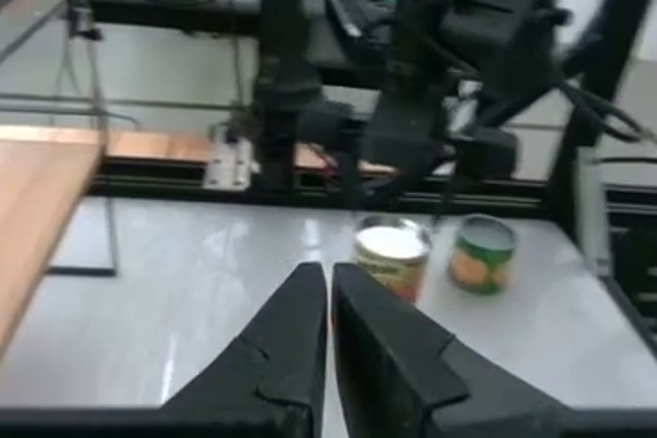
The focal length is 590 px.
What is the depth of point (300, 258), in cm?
63.6
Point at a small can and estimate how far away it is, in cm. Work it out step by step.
Pixel: (392, 240)
Edge pixels: (356, 247), (424, 264)
Apparent size = √((424 - 356)² + (264 - 247)²) = 70 px
Physical size ≈ 6.0 cm
Depth = focal length × physical size / apparent size = 590 × 6.0 / 70 = 50.6 cm
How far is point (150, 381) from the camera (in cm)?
48.1
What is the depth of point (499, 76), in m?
0.410
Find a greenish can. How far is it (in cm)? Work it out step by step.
Pixel: (484, 237)
Edge pixels: (475, 293), (490, 217)
Apparent size = √((490 - 475)² + (293 - 217)²) = 77 px
Physical size ≈ 8.2 cm
Depth = focal length × physical size / apparent size = 590 × 8.2 / 77 = 62.8 cm
